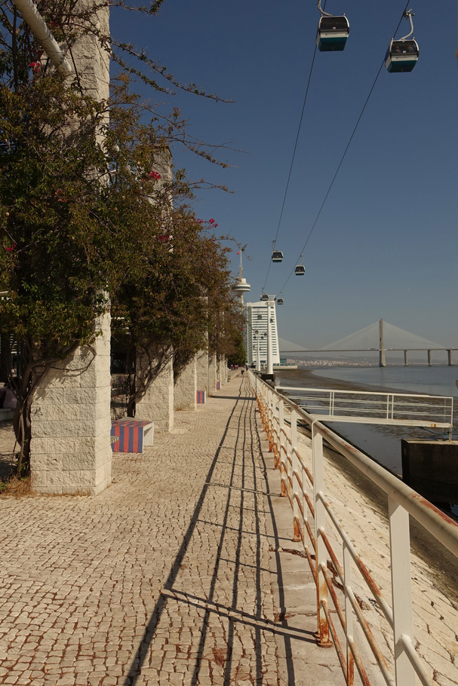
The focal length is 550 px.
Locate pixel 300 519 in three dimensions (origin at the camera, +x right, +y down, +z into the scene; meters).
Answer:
(0.66, 1.62, 5.15)

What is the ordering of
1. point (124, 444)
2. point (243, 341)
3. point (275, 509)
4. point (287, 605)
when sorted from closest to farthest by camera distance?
point (287, 605) → point (275, 509) → point (124, 444) → point (243, 341)

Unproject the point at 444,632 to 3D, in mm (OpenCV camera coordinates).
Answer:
(1664, 2241, 4354)

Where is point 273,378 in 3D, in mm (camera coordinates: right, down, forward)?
(3102, 2419, 38435)

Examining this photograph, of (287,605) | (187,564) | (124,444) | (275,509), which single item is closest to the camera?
(287,605)

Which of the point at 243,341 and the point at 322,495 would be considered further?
the point at 243,341

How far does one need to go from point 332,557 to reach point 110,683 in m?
1.28

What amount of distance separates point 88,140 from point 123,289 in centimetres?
496

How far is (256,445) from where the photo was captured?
1090 cm

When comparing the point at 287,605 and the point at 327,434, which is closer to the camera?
the point at 327,434

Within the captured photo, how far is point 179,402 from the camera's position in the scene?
715 inches

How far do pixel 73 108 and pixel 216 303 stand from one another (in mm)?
7237

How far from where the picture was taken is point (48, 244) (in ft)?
21.5

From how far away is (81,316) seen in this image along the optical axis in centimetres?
659

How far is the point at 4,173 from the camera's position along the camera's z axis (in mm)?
6364

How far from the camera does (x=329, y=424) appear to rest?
26019mm

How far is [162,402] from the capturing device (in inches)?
507

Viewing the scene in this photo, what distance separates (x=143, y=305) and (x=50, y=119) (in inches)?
212

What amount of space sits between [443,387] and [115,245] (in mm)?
68502

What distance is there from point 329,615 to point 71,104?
237 inches

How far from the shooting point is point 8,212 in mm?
6079

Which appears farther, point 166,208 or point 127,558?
point 166,208

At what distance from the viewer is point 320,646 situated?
3.07 metres
